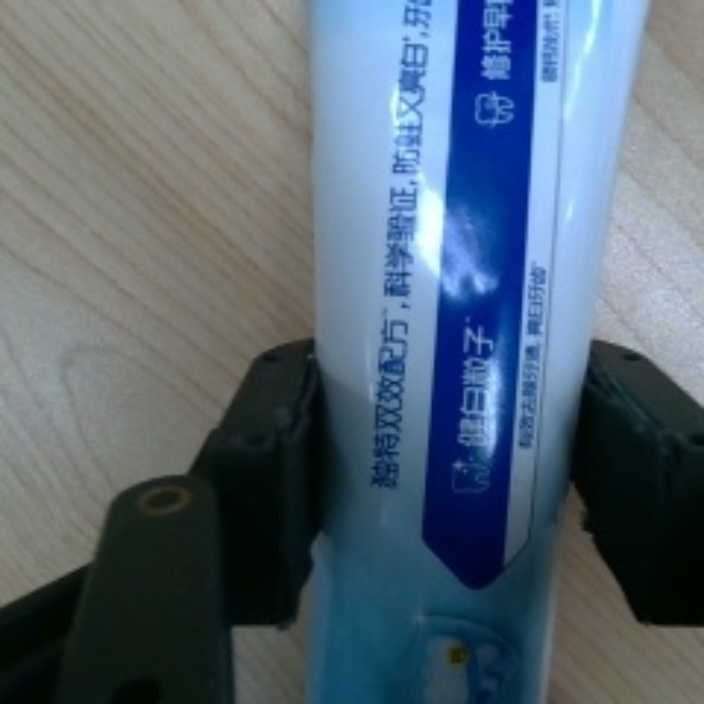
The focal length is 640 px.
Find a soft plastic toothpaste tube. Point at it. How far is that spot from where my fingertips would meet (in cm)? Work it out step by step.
Where the fingertips would meet: at (439, 388), depth ≈ 11.2 cm
Soft plastic toothpaste tube: at (470, 89), depth ≈ 7.2 cm
Ahead = object depth − fingertip depth = 7.2 − 11.2 = -4.0 cm
Right of the fingertips ≈ 0.0 cm
Down from the fingertips ≈ -3.6 cm
Total distance = √(ahead² + right² + down²) = √((-4.0)² + 0.0² + (-3.6)²) = 5.4 cm
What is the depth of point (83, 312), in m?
0.116
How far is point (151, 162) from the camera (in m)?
0.112
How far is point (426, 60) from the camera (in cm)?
7.2
